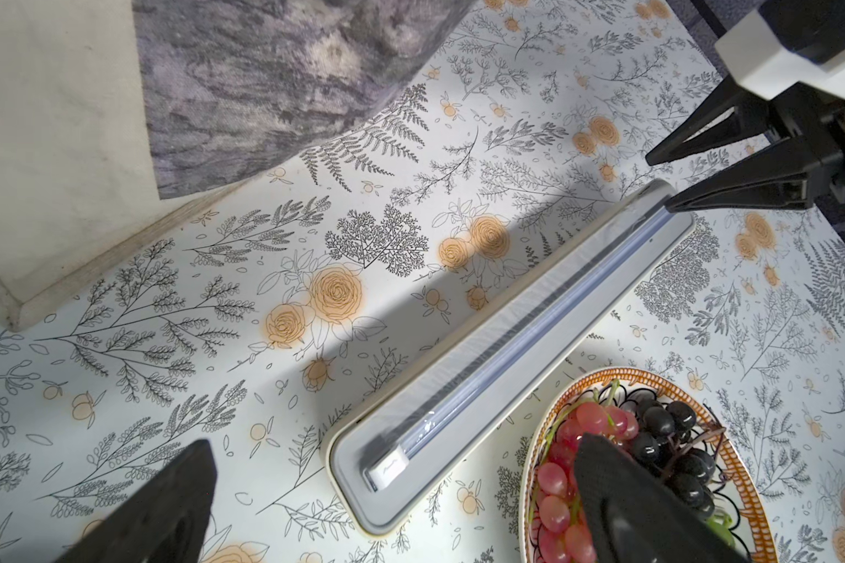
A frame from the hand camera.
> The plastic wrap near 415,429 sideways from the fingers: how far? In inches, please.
right 0.5 inches
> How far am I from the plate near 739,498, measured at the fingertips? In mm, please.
343 millimeters
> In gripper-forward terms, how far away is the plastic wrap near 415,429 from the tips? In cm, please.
7.6 centimeters
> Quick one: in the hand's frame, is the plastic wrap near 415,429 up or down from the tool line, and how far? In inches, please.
down 3.5 inches
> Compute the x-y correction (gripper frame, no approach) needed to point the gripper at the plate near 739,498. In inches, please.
right 10.2 inches, then down 7.8 inches
